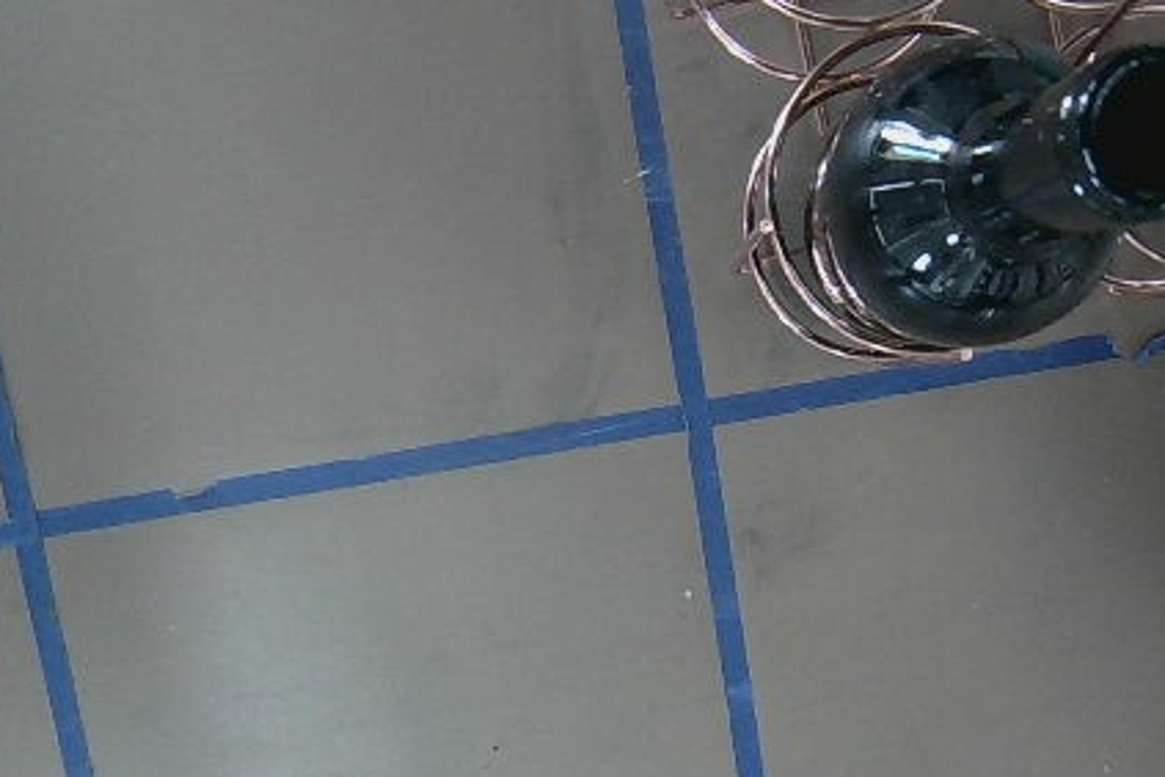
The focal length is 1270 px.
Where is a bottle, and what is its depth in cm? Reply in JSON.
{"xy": [984, 177], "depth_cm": 26.5}
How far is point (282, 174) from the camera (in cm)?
44.3
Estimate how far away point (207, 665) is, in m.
0.47
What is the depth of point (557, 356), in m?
0.46
